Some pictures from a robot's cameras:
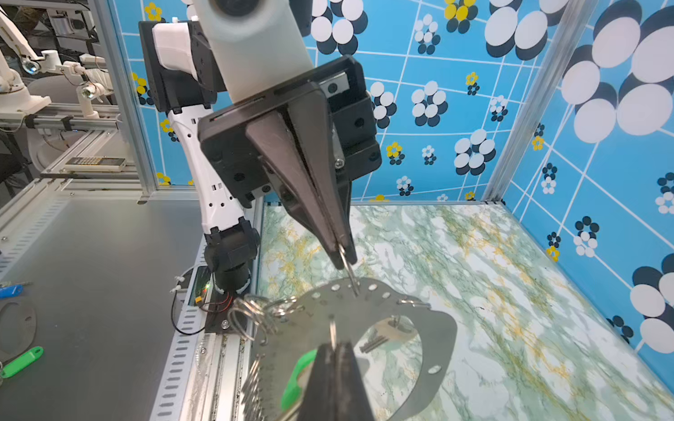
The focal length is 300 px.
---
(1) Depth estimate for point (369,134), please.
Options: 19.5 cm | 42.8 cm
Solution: 19.5 cm
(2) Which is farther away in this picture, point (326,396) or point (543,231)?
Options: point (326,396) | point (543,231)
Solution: point (543,231)
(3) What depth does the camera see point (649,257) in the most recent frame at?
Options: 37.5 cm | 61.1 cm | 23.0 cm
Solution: 61.1 cm
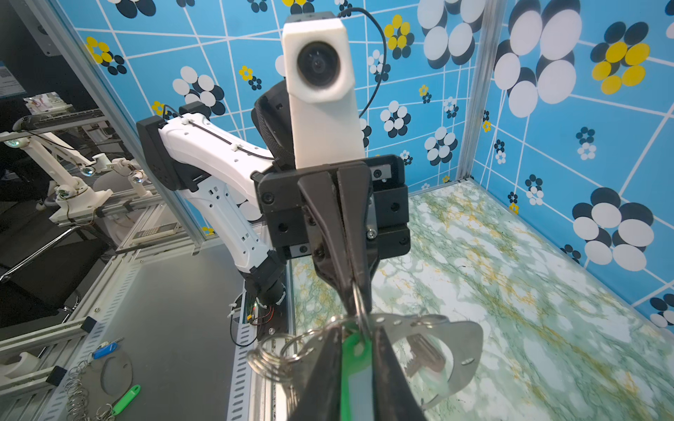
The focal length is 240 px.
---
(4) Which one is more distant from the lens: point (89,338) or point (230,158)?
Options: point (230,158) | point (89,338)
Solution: point (89,338)
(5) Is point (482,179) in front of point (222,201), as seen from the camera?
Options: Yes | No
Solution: No
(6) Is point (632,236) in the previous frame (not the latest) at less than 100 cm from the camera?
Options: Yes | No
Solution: Yes
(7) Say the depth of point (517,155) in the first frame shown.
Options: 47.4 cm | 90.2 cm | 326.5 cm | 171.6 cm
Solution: 90.2 cm
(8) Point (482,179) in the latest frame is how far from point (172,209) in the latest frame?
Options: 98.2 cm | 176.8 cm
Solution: 98.2 cm
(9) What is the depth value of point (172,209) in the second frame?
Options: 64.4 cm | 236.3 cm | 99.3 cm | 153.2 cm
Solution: 64.4 cm
